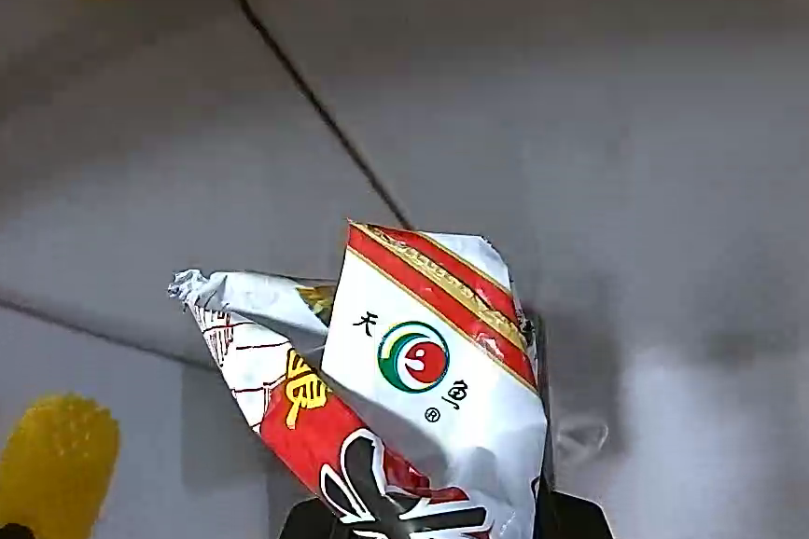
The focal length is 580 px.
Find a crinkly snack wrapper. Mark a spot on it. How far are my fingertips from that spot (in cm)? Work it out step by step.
Where the fingertips would meet: at (442, 473), depth ≈ 12.9 cm
Crinkly snack wrapper: at (391, 386), depth ≈ 8.6 cm
Forward = object depth - fingertip depth = 8.6 - 12.9 = -4.3 cm
Right of the fingertips ≈ -0.8 cm
Down from the fingertips ≈ -2.6 cm
Straight-line distance = √(forward² + right² + down²) = √((-4.3)² + (-0.8)² + (-2.6)²) = 5.1 cm
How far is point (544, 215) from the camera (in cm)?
29.0
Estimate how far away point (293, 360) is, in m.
0.090
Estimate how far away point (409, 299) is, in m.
0.089
